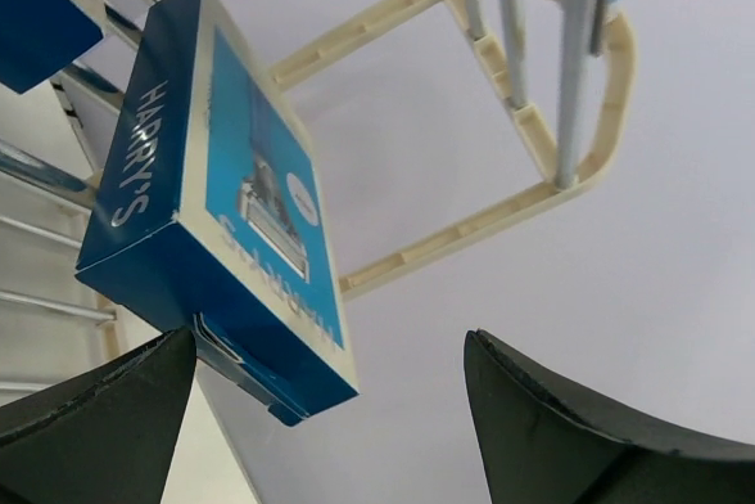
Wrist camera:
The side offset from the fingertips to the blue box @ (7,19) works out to 3.1in left.
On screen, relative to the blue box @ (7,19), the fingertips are lower.
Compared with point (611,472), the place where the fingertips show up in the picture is higher.
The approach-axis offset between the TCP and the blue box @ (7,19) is 1.7in.
